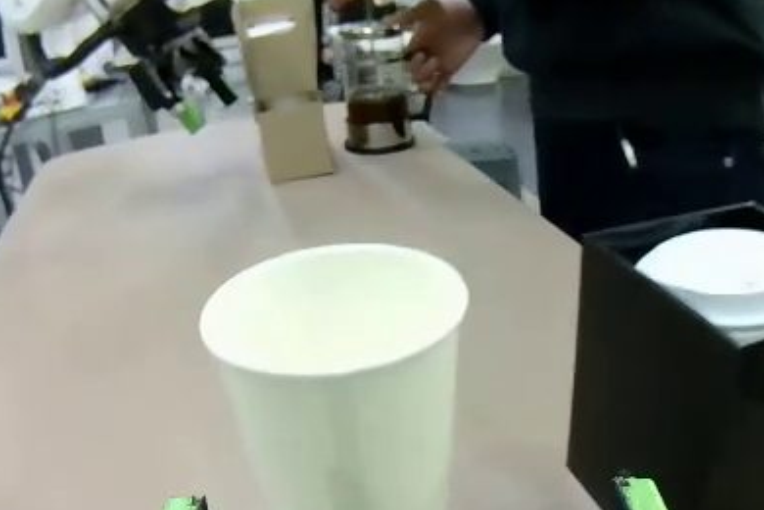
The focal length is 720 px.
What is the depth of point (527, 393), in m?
0.457
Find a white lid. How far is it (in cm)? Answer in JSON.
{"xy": [733, 277], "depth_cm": 27.1}
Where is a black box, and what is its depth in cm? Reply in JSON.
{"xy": [729, 408], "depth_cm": 24.5}
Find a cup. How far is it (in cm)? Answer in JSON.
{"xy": [347, 430], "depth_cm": 20.9}
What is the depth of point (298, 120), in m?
0.837
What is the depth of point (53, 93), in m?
2.209
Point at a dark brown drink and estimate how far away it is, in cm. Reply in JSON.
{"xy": [379, 132], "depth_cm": 93.4}
